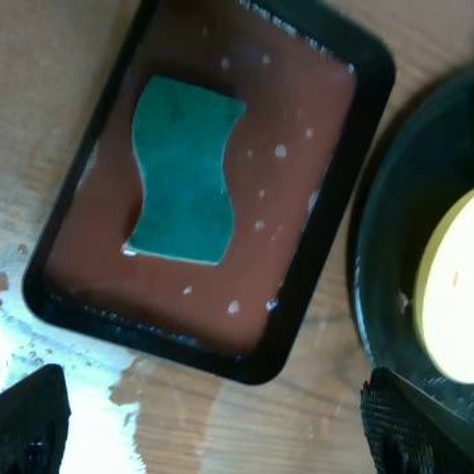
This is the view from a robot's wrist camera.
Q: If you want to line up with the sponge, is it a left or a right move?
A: Left
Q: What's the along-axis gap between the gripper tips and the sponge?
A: Approx. 21 cm
